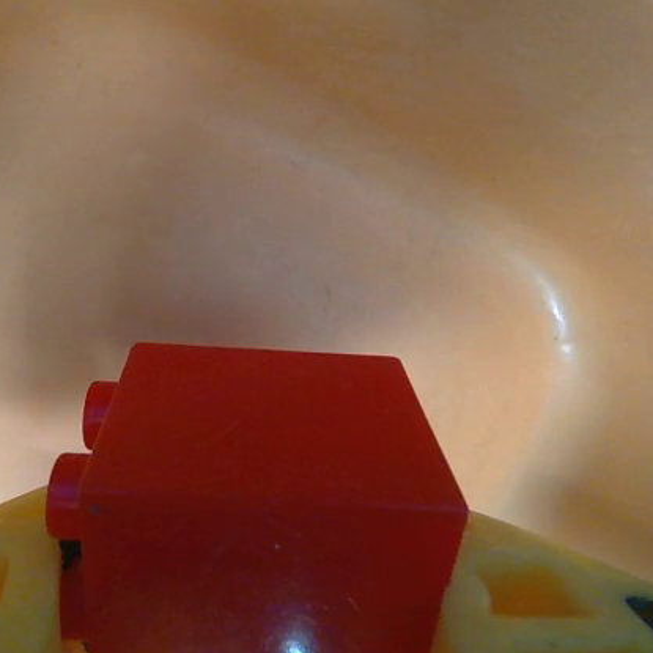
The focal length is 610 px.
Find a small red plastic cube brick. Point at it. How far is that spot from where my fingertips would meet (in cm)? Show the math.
Where the fingertips would meet: at (245, 526), depth ≈ 9.3 cm
Small red plastic cube brick: at (263, 510), depth ≈ 6.4 cm
Forward = object depth - fingertip depth = 6.4 - 9.3 = -2.9 cm
Right of the fingertips ≈ 0.1 cm
Down from the fingertips ≈ -1.2 cm
Distance = √(forward² + right² + down²) = √((-2.9)² + 0.1² + (-1.2)²) = 3.1 cm
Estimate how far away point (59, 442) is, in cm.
11.3
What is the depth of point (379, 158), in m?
0.112
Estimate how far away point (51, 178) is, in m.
0.105
